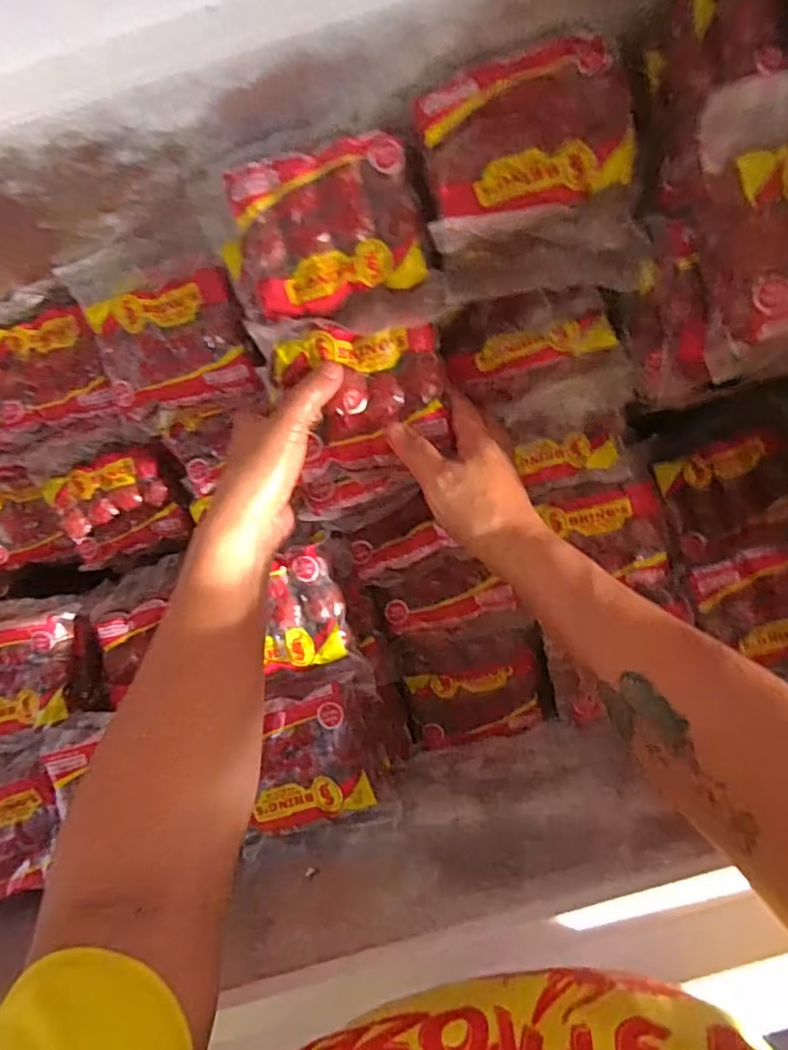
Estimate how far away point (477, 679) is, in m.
0.549
